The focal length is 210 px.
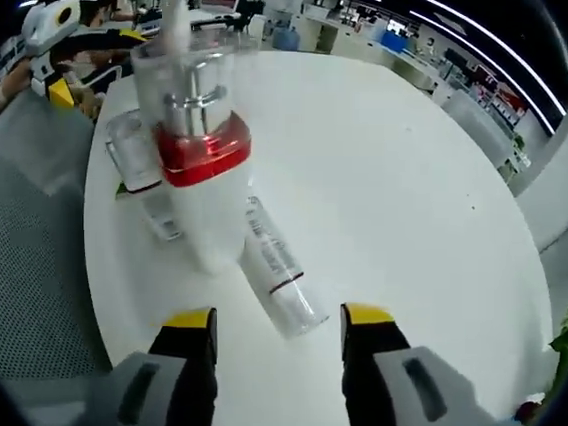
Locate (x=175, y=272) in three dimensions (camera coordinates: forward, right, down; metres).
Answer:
(0.159, -0.093, 0.051)

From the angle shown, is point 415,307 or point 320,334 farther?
point 415,307

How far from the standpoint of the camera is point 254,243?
0.160 meters

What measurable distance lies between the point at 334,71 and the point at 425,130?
12.07 inches

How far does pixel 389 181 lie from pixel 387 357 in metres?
0.265

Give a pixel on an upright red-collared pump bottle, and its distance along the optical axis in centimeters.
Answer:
[197, 173], 7.0 centimeters

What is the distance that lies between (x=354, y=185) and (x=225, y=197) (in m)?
0.200

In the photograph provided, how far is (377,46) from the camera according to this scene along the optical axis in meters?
1.713

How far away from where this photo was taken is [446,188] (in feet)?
1.005

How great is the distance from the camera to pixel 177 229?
0.164 meters

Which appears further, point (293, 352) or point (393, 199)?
point (393, 199)

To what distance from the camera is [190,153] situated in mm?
66

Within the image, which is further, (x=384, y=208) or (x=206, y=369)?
(x=384, y=208)

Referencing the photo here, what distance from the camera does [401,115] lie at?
1.410 feet

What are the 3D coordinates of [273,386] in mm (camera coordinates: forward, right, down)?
(124, -7, 137)

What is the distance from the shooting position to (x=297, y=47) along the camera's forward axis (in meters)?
2.589

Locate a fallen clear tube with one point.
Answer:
[280, 282]

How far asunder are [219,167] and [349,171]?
0.223 metres

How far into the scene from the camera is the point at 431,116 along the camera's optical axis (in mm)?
518
